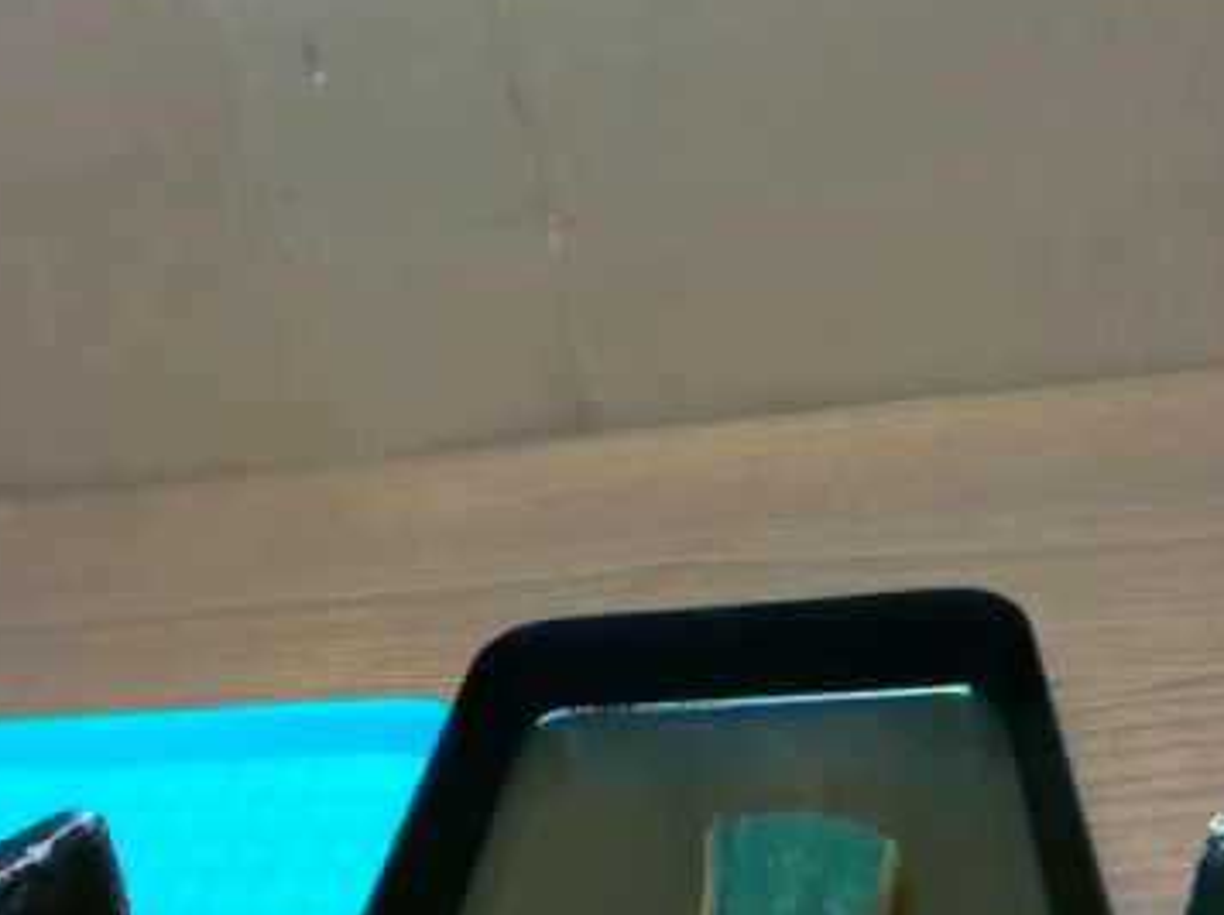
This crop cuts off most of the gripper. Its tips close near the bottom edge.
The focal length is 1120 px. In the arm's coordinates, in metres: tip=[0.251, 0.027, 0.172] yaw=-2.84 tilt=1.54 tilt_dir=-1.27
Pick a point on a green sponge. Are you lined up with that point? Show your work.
Green sponge: pixel (800, 865)
Where the gripper would land if it went straight down: below the picture
Offset right in the picture: about 0.012 m
Offset up in the picture: about 0.145 m
Picture right, in the arm's axes = (cos(yaw), sin(yaw)) = (cos(-2.84), sin(-2.84)) = (-0.955, -0.297)
Picture up, in the arm's axes = (-sin(yaw), cos(yaw)) = (0.297, -0.955)
Move = offset right * picture right + offset up * picture up = 0.012 * (-0.955, -0.297) + 0.145 * (0.297, -0.955) = (0.032, -0.142) m
New position = tip + move = (0.251, 0.027) + (0.032, -0.142) = (0.283, -0.115) m
Length of the move = sqrt(0.032^2 + (-0.142)^2) = 0.146 m
Lined up (within 0.02 m)? 0.146 >= 0.02, so no
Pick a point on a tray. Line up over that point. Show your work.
Tray: pixel (852, 707)
Where the gripper would land if it went straight down: below the picture
Offset right in the picture: about 0.038 m
Offset up in the picture: about 0.241 m
Picture right, in the arm's axes = (cos(yaw), sin(yaw)) = (cos(-2.84), sin(-2.84)) = (-0.955, -0.297)
Picture up, in the arm's axes = (-sin(yaw), cos(yaw)) = (0.297, -0.955)
Move = offset right * picture right + offset up * picture up = 0.038 * (-0.955, -0.297) + 0.241 * (0.297, -0.955) = (0.035, -0.241) m
New position = tip + move = (0.251, 0.027) + (0.035, -0.241) = (0.286, -0.214) m
Length of the move = sqrt(0.035^2 + (-0.241)^2) = 0.244 m
Already lined up (within 0.02 m)? 0.244 >= 0.02, so no
